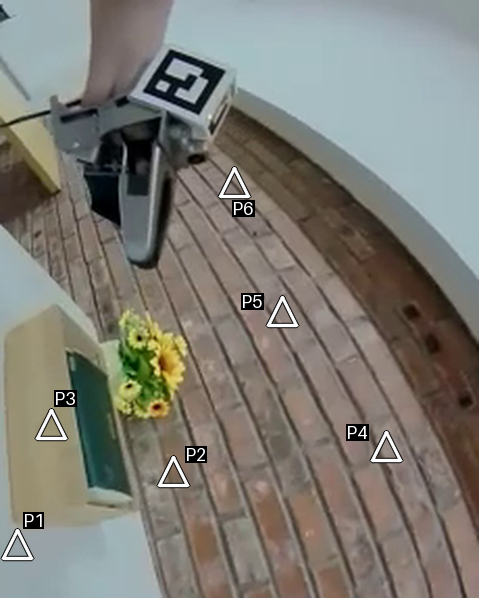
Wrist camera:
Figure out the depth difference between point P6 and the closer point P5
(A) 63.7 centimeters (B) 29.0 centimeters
B
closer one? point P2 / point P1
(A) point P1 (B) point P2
A
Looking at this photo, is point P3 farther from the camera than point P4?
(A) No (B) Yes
A
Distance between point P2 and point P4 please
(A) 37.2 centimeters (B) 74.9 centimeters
A
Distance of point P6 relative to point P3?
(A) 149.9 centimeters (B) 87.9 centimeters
B
